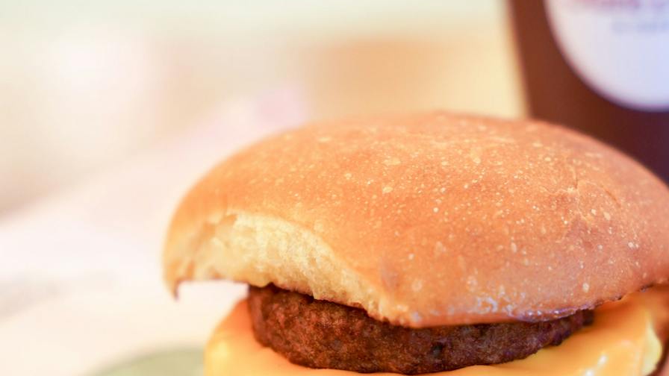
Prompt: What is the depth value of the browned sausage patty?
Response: 43.3 centimeters

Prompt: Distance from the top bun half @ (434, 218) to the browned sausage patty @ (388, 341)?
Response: 2.7 centimeters

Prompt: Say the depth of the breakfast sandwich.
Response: 43.0 centimeters

